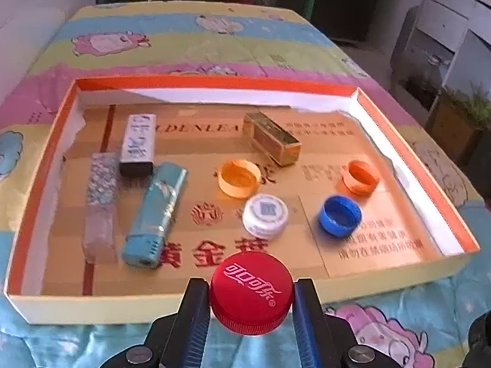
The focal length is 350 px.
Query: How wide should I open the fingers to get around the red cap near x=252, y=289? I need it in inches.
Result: 1.1 inches
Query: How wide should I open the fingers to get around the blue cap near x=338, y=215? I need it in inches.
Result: 1.2 inches
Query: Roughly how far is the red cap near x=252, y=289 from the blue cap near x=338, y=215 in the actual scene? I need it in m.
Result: 0.148 meters
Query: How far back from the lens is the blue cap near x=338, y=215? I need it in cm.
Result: 24.9 centimeters
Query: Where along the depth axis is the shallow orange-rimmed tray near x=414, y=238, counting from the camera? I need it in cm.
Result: 25.4 centimeters
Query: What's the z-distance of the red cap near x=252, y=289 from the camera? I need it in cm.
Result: 11.6 centimeters
